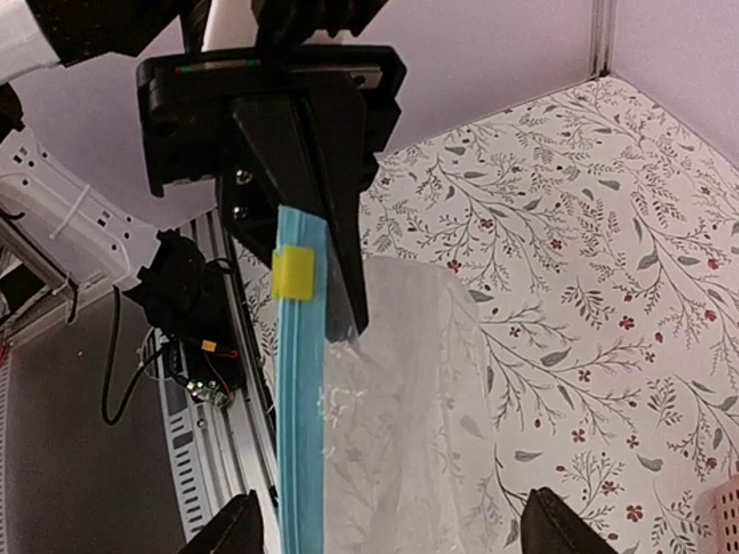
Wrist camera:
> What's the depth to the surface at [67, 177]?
approximately 36.0 centimeters
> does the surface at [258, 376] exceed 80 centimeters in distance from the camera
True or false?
false
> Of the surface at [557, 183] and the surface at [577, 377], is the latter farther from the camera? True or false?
false
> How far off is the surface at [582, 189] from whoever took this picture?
approximately 54.1 centimeters
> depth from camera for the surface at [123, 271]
approximately 40.1 centimeters
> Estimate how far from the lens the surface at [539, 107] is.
approximately 65.8 centimeters
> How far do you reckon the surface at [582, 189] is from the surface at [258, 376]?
approximately 46.3 centimeters
